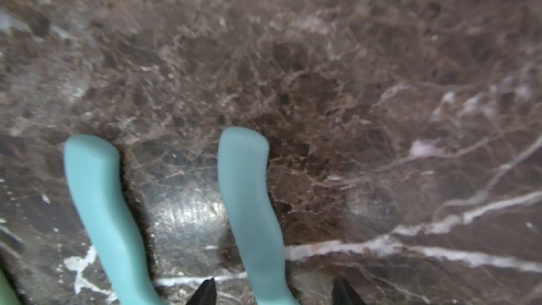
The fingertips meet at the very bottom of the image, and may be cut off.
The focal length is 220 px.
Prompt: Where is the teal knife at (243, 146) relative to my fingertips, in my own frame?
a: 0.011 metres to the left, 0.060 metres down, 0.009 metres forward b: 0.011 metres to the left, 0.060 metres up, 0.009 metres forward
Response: b

